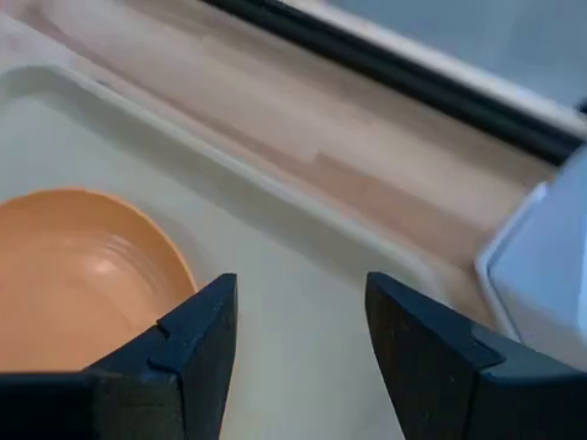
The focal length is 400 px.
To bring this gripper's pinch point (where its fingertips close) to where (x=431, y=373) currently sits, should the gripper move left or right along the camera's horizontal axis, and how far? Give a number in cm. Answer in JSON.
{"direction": "right", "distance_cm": 2.2}

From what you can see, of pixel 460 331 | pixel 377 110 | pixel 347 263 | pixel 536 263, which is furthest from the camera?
pixel 377 110

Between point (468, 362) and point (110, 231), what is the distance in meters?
0.295

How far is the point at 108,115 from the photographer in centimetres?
33.0

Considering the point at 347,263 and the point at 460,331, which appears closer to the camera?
the point at 460,331

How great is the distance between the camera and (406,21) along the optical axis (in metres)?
0.345

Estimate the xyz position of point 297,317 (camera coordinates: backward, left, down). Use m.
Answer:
(-0.287, -0.003, 0.070)

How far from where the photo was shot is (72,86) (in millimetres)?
328

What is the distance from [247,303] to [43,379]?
0.265 m

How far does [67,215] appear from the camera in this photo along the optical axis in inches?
11.94

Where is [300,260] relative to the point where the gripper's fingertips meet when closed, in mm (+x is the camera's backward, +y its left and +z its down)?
(-185, -1, 11)

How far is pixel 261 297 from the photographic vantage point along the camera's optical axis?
0.962 feet

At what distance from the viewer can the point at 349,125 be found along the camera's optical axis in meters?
0.311

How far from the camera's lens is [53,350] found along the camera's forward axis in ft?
0.982

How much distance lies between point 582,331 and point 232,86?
28.5cm

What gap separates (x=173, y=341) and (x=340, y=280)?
9.07 inches

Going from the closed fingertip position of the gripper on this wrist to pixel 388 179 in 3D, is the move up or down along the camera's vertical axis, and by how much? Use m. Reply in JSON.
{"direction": "up", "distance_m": 0.050}

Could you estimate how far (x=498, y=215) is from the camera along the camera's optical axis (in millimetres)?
285

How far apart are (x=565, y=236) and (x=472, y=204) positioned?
0.122 meters

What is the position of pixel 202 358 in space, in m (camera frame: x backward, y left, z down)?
(-0.067, 0.016, 0.024)

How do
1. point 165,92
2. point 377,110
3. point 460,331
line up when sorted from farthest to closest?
point 165,92, point 377,110, point 460,331

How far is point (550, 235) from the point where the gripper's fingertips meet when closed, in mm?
137

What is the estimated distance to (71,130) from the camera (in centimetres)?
33.9

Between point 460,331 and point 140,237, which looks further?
point 140,237

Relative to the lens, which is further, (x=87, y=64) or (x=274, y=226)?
(x=87, y=64)

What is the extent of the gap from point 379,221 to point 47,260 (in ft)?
0.874

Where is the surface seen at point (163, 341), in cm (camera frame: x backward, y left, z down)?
(-6.5, 2.2, 2.0)
